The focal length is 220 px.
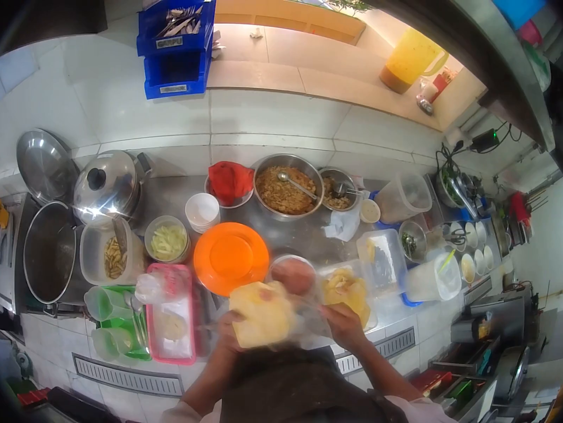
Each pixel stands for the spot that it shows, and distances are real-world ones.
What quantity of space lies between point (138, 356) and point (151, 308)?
185 millimetres

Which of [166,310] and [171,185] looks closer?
[166,310]

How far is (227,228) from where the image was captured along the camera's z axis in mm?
566

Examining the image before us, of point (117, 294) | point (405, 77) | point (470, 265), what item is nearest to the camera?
point (117, 294)

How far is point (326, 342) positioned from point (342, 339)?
0.211 meters

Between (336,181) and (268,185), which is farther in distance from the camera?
(336,181)

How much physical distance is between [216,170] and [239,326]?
1.498 ft

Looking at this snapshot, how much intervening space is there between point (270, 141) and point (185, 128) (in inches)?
10.53

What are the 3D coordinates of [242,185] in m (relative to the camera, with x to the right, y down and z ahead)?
(-0.125, -0.083, 0.678)

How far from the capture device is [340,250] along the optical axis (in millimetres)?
735

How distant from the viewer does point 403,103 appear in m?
0.666

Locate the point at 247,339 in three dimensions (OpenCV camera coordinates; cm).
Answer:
(-7.7, 27.8, 40.8)

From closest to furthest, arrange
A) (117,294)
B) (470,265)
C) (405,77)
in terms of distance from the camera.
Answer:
(117,294)
(405,77)
(470,265)

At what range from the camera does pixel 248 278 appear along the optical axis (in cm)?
54.0

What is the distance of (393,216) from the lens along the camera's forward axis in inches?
29.53

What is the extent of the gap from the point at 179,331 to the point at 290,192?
0.545m

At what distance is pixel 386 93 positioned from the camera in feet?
2.203

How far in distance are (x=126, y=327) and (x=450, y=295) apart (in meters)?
1.054

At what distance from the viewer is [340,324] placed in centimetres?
39.9

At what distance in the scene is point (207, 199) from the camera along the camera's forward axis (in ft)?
1.866

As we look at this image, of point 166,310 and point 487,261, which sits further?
point 487,261

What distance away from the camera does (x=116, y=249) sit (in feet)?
1.579

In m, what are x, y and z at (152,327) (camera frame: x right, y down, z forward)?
(-0.368, 0.322, 0.465)
